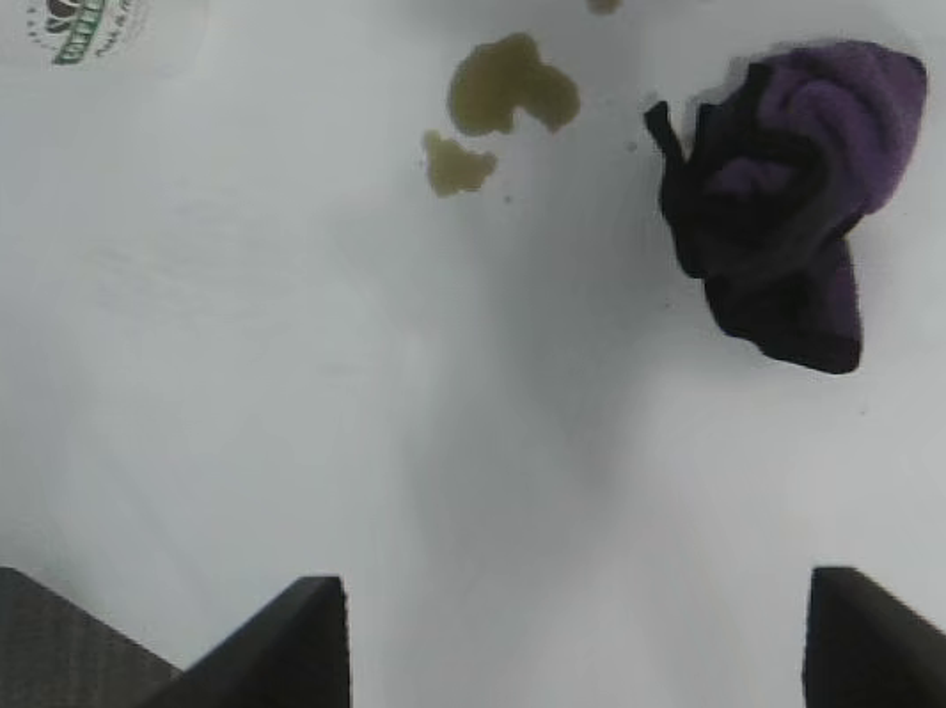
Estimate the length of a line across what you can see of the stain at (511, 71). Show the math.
Physical size: about 2.9 cm
Endpoints: (510, 36), (514, 119)
Size in the image = sqrt((514 - 510)^2 + (119 - 36)^2) = 83 px
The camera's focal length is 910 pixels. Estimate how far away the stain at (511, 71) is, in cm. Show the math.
Distance = focal length * physical size / size in the image = 910 * 2.9 / 83 = 31.8 cm
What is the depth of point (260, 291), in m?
0.387
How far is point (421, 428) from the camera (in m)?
0.359
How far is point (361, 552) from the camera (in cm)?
37.7
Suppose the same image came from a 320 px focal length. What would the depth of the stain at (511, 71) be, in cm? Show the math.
Distance = focal length * physical size / size in the image = 320 * 2.9 / 83 = 11.2 cm
